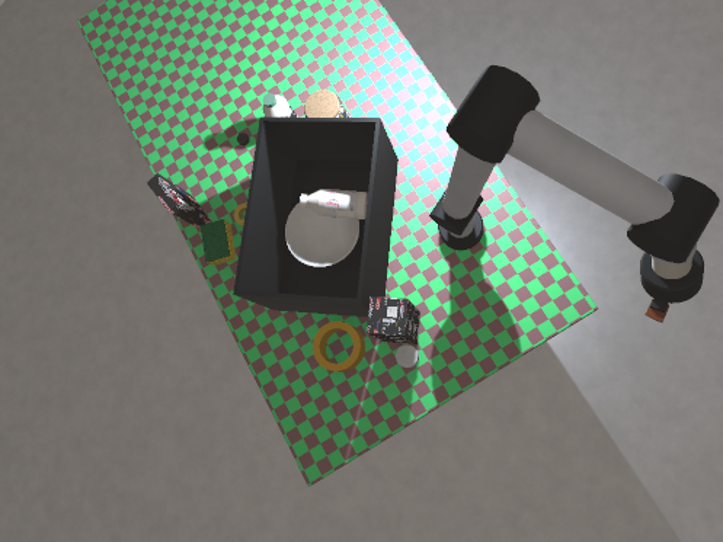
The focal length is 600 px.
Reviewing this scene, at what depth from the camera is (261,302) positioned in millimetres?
1290

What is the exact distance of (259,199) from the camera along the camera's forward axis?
127.2 centimetres

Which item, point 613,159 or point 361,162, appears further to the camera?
point 361,162

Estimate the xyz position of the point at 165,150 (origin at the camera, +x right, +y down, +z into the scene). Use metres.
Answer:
(-0.505, -0.311, 1.566)

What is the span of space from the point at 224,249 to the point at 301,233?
0.608 feet

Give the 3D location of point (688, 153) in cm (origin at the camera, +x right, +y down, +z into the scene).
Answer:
(121.8, -43.8, 216.3)

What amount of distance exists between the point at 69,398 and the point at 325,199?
1.794 m

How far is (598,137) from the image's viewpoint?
2252 mm

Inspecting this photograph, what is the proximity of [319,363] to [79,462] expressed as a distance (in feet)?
5.382

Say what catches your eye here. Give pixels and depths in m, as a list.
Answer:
- bottle [336,204]: 1.293 m
- box [393,320]: 1.153 m
- sponge [217,241]: 1.432 m

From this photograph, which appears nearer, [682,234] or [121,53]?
[682,234]

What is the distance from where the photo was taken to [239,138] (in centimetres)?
151.0

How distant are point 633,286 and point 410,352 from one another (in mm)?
1202

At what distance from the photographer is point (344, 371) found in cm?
132.5

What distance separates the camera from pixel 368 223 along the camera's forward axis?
3.825ft

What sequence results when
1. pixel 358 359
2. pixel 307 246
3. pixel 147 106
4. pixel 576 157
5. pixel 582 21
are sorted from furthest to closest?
1. pixel 582 21
2. pixel 147 106
3. pixel 307 246
4. pixel 358 359
5. pixel 576 157

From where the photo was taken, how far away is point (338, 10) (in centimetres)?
153.8

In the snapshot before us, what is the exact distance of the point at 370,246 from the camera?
1.184 meters
